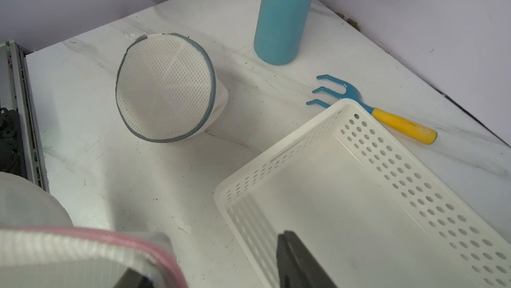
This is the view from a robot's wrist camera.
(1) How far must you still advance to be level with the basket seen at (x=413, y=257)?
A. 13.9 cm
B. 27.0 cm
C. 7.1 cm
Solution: A. 13.9 cm
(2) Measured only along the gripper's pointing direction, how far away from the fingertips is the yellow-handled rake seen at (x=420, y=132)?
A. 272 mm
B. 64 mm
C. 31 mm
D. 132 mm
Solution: A. 272 mm
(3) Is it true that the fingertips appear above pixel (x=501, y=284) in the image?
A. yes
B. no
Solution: A. yes
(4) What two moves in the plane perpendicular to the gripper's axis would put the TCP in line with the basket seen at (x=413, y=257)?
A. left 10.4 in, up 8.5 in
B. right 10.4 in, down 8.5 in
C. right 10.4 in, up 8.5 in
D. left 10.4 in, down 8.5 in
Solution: B. right 10.4 in, down 8.5 in
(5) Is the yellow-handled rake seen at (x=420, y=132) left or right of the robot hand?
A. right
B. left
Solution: A. right
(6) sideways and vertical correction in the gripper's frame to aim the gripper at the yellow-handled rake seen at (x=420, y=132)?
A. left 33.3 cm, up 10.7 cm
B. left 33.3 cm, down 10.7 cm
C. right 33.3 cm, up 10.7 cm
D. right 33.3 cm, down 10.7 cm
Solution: D. right 33.3 cm, down 10.7 cm
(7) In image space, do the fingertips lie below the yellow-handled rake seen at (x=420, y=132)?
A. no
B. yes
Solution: B. yes
